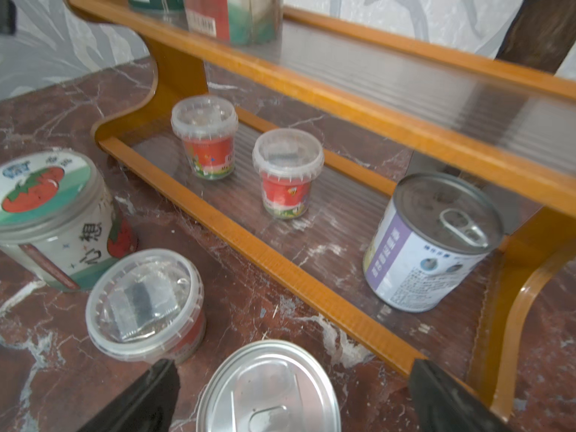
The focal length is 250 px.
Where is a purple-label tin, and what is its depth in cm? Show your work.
Location: (431, 240)
Opposite edges: (389, 201), (464, 279)
Size in pixels = √((464 - 389)² + (279 - 201)²) = 108 px
True size ≈ 7.5 cm
Distance = focal length × true size / size in pixels = 250 × 7.5 / 108 = 17.4 cm
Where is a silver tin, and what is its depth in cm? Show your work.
Location: (268, 396)
Opposite edges: (202, 393), (335, 393)
Size in pixels = 335 - 202 = 133 px
True size ≈ 7.3 cm
Distance = focal length × true size / size in pixels = 250 × 7.3 / 133 = 13.7 cm
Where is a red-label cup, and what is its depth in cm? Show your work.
Location: (203, 139)
Opposite edges: (175, 133), (233, 139)
Size in pixels = √((233 - 175)² + (139 - 133)²) = 58 px
True size ≈ 5.9 cm
Distance = focal length × true size / size in pixels = 250 × 5.9 / 58 = 25.4 cm
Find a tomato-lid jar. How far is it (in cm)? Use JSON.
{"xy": [40, 217], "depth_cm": 17.4}
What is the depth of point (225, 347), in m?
0.21
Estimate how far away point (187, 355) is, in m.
0.20
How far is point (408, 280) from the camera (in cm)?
19.1
